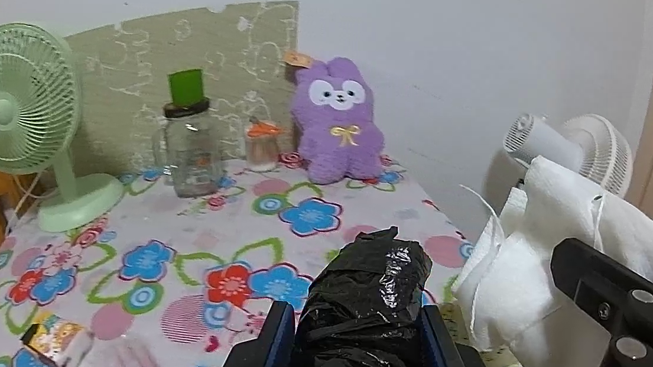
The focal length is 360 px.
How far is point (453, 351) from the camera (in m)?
0.085
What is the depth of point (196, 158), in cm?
48.6
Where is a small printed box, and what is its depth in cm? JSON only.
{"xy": [57, 340], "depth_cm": 24.1}
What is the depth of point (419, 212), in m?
0.491
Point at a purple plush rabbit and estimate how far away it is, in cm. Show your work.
Location: (333, 102)
Edges: (300, 127), (373, 113)
Apparent size = √((373 - 300)² + (127 - 113)²) = 74 px
Physical size ≈ 11.9 cm
Distance = focal length · physical size / apparent size = 360 · 11.9 / 74 = 57.9 cm
